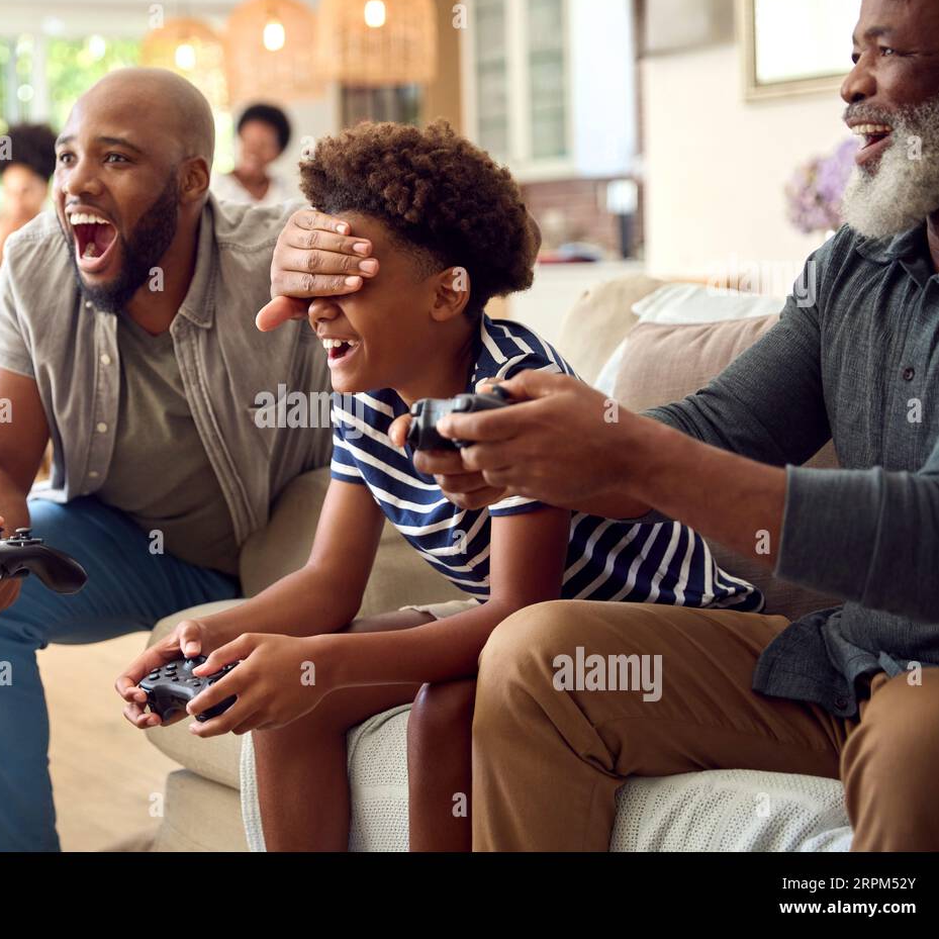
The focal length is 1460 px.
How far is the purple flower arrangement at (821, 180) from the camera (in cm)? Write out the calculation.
Edge pixels: (845, 138), (824, 233)
True size ≈ 22.9 cm
Size in pixels = √((845 − 824)² + (233 − 138)²) = 97 px
Distance from the camera = focal length × true size ÷ size in pixels = 1460 × 22.9 ÷ 97 = 344.7 cm
